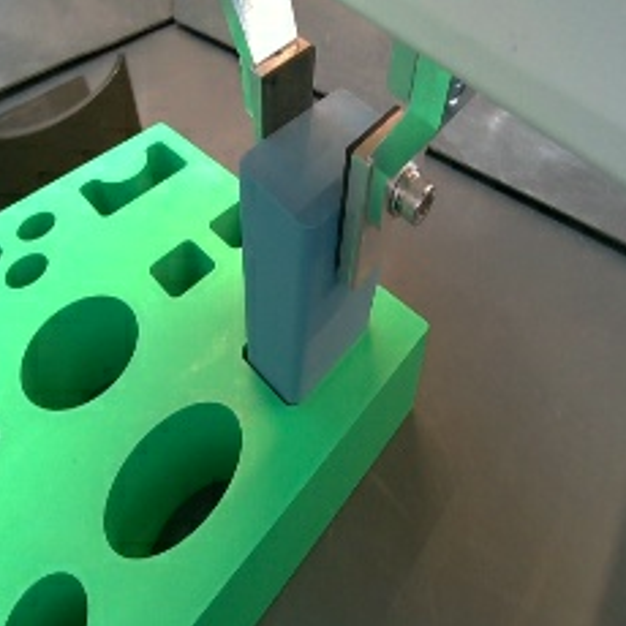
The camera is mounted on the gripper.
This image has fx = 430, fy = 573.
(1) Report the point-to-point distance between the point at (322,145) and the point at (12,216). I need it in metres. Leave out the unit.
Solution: 0.21
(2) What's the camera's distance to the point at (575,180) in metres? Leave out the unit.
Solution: 0.31
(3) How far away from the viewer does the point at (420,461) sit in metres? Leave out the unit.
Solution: 0.22
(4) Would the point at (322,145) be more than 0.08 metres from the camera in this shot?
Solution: yes
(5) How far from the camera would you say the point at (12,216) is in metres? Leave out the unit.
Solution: 0.24
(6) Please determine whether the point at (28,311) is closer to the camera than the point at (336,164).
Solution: no
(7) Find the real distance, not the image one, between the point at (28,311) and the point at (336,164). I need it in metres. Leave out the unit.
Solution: 0.17
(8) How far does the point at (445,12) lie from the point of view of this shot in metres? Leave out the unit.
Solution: 0.07
